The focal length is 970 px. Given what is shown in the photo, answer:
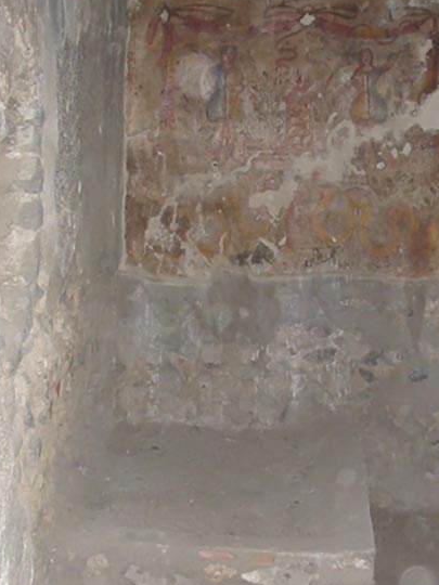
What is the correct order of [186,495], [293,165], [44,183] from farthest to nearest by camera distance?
[293,165] > [186,495] > [44,183]

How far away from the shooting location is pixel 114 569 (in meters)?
2.96

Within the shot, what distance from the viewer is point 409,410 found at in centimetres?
414

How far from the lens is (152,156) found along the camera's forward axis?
4039 millimetres

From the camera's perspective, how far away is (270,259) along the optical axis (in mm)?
4069

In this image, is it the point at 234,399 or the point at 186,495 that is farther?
the point at 234,399

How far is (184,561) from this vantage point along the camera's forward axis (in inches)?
116

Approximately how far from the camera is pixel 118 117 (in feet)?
12.8

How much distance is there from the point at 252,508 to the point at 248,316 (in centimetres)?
110

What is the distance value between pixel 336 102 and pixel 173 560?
1983mm

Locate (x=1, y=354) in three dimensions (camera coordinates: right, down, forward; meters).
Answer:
(-0.50, 0.14, 2.25)

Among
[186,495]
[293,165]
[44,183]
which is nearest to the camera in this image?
[44,183]

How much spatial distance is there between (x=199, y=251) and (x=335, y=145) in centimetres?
71

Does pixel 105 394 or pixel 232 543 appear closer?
pixel 232 543

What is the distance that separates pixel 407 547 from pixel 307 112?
71.5 inches

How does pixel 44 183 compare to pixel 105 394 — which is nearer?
pixel 44 183

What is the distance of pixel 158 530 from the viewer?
2998mm

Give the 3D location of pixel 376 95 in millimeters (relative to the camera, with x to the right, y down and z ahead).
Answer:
(636, -794, 3959)

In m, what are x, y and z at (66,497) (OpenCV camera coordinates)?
(-0.48, 0.65, 3.06)

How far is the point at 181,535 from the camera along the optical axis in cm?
298

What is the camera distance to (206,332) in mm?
4120

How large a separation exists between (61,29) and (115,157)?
1047mm

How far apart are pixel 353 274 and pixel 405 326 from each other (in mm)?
315
